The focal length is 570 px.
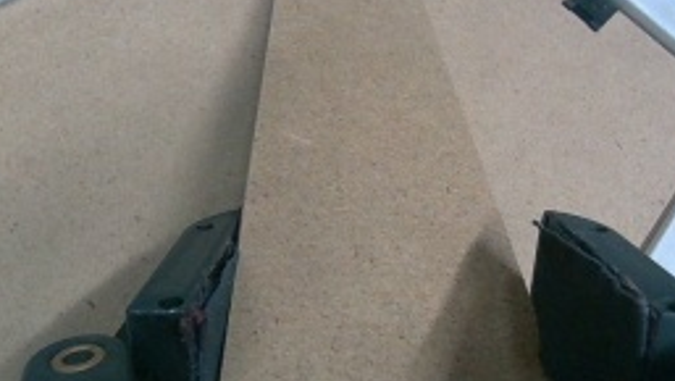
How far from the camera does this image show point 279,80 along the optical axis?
0.407ft

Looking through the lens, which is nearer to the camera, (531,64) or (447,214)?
(447,214)

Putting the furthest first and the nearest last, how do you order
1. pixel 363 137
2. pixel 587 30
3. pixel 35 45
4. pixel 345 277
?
pixel 587 30
pixel 35 45
pixel 363 137
pixel 345 277

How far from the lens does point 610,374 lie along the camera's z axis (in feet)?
0.245

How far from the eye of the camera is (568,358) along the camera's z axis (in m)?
0.084

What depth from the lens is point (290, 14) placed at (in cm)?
14.9

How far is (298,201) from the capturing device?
0.323 feet

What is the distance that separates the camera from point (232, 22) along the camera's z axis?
6.09 inches

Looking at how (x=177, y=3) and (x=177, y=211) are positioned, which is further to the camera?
(x=177, y=3)

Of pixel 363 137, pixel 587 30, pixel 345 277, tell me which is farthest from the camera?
pixel 587 30

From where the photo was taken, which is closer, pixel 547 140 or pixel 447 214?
pixel 447 214

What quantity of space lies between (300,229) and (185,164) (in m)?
0.046

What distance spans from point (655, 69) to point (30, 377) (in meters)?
0.192

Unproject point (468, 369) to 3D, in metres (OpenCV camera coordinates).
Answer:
(0.020, 0.027, 0.083)

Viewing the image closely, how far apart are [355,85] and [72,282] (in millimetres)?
74

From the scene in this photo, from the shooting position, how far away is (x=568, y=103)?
16.9cm

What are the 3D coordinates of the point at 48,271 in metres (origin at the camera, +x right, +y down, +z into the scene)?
(-0.061, 0.017, 0.118)

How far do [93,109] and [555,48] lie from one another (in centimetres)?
13.4

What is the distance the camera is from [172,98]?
144 millimetres

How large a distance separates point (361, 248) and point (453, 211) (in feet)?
0.067

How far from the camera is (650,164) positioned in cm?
16.6

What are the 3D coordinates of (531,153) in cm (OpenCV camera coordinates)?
(5.4, -1.0, 15.8)

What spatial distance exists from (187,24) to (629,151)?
0.129 metres
